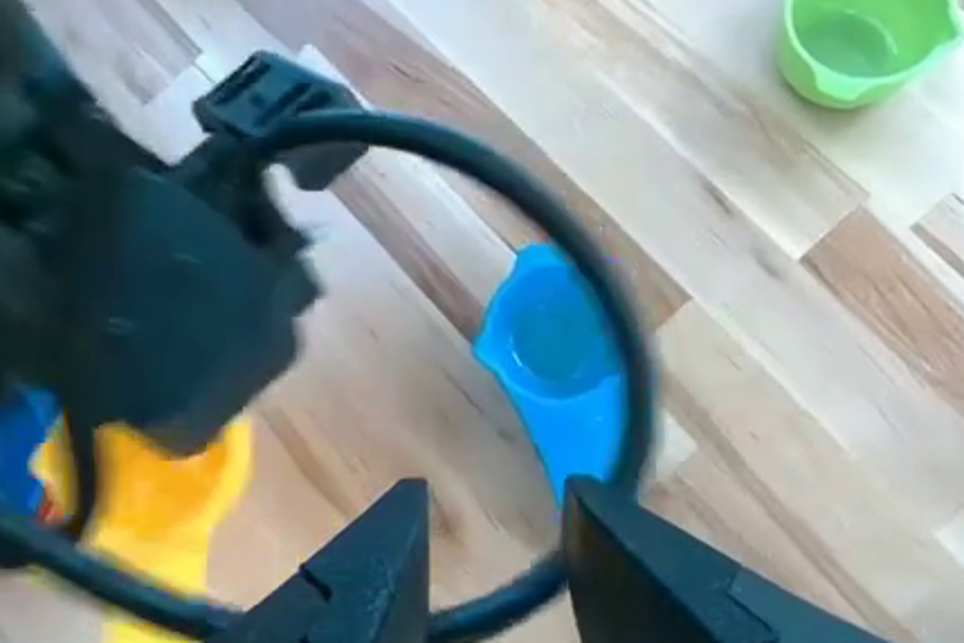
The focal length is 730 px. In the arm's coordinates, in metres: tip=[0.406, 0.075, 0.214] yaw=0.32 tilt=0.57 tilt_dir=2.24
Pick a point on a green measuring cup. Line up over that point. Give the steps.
Green measuring cup: pixel (868, 23)
Spot straight below the gripper: (567, 507)
Error right in the picture ≈ 0.140 m
Error up in the picture ≈ 0.217 m
Picture right, in the arm's axes = (cos(yaw), sin(yaw)) = (cos(0.32), sin(0.32)) = (0.949, 0.315)
Picture up, in the arm's axes = (-sin(yaw), cos(yaw)) = (-0.315, 0.949)
Move = error right × picture right + error up × picture up = 0.140 × (0.949, 0.315) + 0.217 × (-0.315, 0.949) = (0.065, 0.250) m
New position = tip + move = (0.406, 0.075) + (0.065, 0.250) = (0.471, 0.325) m
Length of the move = √(0.065² + 0.250²) = 0.258 m
Already lined up (within 0.02 m)? 0.258 ≥ 0.02, so no
